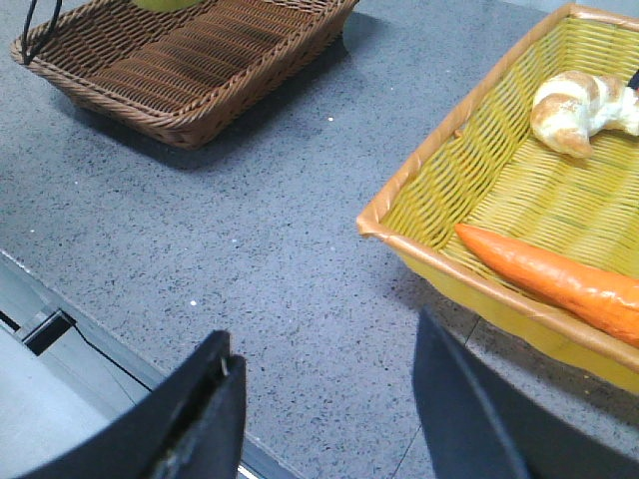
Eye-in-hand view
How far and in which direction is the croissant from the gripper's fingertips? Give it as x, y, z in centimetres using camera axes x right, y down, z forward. [21.5, -13.6, 30.1]
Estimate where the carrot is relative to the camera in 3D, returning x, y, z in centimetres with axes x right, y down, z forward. [17.0, 4.1, 29.5]
